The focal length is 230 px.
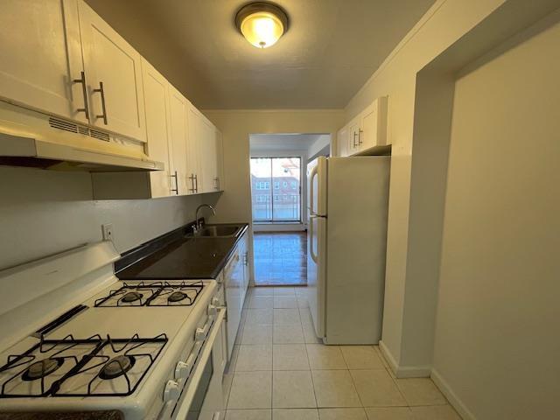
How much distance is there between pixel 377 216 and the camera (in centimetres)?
202

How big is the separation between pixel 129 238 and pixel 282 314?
178cm

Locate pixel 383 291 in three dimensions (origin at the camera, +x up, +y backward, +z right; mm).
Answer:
(-737, -2102, 934)

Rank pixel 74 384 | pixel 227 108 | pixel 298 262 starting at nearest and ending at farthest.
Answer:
pixel 74 384, pixel 227 108, pixel 298 262

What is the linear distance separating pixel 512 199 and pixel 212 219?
299 centimetres

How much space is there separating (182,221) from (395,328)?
7.48 ft

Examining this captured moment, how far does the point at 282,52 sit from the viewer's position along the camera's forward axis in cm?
176

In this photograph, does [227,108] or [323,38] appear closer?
[323,38]

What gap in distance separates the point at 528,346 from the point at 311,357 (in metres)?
1.44

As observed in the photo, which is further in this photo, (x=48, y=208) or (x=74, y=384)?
(x=48, y=208)

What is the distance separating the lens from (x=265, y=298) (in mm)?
3016

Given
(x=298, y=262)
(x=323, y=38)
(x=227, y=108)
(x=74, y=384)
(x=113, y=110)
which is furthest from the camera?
(x=298, y=262)

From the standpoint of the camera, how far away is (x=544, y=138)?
1013 millimetres

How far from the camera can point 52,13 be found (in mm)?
788

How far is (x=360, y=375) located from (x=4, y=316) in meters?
2.10

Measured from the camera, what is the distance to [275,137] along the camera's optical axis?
16.5 ft

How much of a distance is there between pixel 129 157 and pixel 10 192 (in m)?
0.45

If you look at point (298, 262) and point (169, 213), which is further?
point (298, 262)

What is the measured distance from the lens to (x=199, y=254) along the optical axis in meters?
1.85

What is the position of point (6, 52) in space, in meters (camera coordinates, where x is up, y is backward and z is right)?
(0.44, -0.66, -0.77)

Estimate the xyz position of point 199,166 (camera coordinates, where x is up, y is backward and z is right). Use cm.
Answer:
(41, -221, -77)

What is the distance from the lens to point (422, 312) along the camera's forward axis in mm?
1725

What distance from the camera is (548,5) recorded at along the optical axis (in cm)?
95
